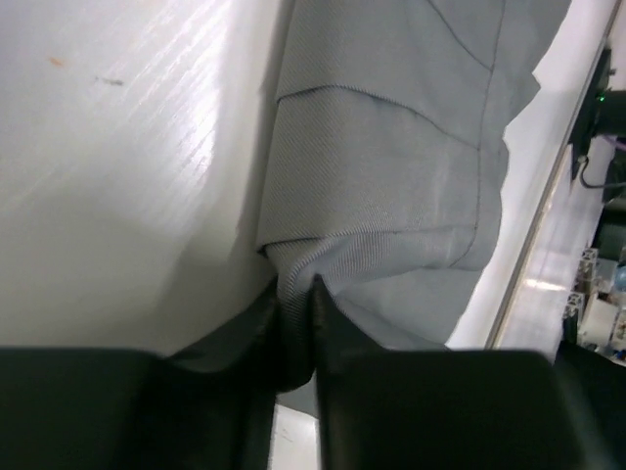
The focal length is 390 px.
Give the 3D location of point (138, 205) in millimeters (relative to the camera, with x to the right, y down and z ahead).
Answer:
(-47, -9, 103)

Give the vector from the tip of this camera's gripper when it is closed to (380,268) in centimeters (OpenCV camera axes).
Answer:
(3.4, -0.4, 0.8)

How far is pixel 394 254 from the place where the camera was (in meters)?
0.159

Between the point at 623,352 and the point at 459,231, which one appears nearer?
the point at 459,231

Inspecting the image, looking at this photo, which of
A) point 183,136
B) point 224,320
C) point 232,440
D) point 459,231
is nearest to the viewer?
point 232,440

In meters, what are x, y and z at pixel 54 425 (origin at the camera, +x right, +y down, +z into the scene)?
(-0.020, 0.015, 0.030)

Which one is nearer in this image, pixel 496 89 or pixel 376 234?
pixel 376 234

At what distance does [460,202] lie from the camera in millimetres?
213

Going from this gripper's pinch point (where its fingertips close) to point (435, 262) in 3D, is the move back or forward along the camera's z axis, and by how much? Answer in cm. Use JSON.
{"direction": "forward", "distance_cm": 4.8}

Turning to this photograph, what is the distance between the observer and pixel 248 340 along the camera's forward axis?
0.085 meters

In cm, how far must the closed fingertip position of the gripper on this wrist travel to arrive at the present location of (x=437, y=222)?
8.2

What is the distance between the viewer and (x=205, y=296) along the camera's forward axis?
0.126 m

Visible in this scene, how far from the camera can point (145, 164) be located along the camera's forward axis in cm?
10.2

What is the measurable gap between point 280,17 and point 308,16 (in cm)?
1.1

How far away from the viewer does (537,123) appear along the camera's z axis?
0.380 metres

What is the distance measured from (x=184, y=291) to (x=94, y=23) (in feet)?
0.241

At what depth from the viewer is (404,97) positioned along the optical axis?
0.541 ft

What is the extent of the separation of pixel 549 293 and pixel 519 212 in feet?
1.025

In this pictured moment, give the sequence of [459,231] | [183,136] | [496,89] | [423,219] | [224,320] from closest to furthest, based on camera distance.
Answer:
[183,136], [224,320], [423,219], [459,231], [496,89]

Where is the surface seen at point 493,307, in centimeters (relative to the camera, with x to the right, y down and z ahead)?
(18.8, 7.2, 39.9)

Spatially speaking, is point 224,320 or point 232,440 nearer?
point 232,440

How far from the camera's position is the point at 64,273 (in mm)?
93

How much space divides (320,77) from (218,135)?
0.042 meters

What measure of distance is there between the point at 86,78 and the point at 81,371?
0.080 m

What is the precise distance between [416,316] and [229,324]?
154 mm

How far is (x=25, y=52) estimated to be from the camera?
0.259 feet

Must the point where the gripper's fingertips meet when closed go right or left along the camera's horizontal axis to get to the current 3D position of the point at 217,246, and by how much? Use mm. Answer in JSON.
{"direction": "left", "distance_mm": 25}
